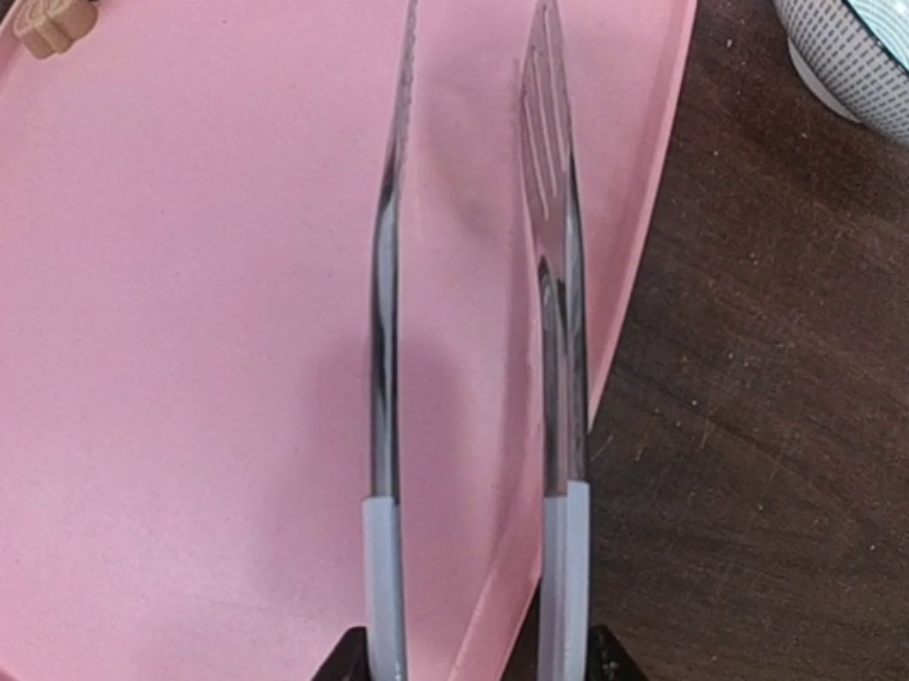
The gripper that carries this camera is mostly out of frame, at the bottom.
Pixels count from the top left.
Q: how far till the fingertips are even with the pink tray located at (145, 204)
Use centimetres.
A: Around 8cm forward.
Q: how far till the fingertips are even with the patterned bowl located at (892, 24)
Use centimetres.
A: Around 11cm forward.
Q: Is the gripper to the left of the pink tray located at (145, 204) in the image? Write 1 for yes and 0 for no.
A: 0
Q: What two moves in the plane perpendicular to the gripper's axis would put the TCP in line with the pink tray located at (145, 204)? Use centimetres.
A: Shift 9cm to the left and 7cm up.
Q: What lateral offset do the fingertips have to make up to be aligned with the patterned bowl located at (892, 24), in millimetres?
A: 146mm to the right or so.
